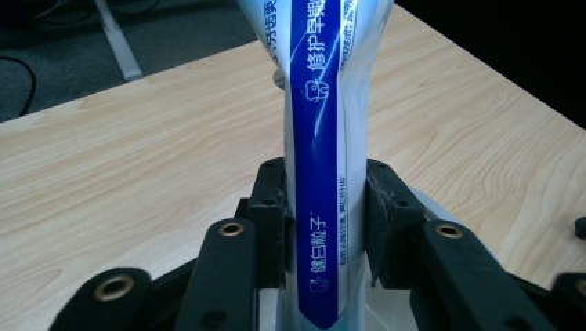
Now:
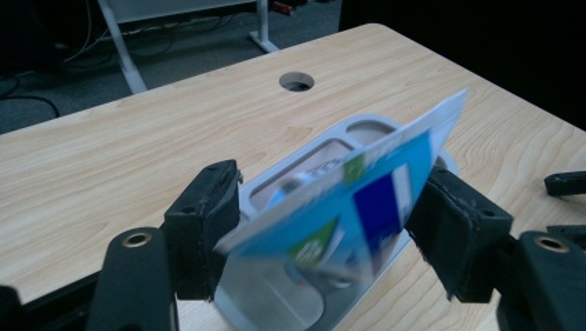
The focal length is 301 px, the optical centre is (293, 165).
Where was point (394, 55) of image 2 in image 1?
[408, 46]
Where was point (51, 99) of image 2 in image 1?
[26, 61]
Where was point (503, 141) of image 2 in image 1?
[528, 163]
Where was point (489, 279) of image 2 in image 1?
on the gripper
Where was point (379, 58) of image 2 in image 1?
[390, 49]
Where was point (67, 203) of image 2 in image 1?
[12, 242]
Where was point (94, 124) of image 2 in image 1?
[50, 132]
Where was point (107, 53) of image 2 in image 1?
[86, 8]
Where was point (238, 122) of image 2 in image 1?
[223, 132]
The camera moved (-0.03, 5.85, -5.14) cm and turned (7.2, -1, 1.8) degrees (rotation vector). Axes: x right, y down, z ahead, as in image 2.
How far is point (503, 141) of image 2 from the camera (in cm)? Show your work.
In image 1: (528, 163)
Lens distortion: small
With the camera's turn undone = (528, 163) rotated by (-7.2, 1, -1.8) degrees = (538, 194)
Shift in y = 194 - 141 = 53 px
Pixels from centre = 194 - 165 = 29 px
Depth = (focal length · move down - pixels from centre · move ahead) / shift = (301 · 5.85 - 29 · (-5.14)) / 53 = (1760.85 - (-149.06)) / 53 = 1909.91 / 53 = 36.0 cm
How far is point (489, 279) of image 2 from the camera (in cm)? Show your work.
In image 1: it moves with the camera, so can't triangulate
Depth by eye ≈ 7.1 cm
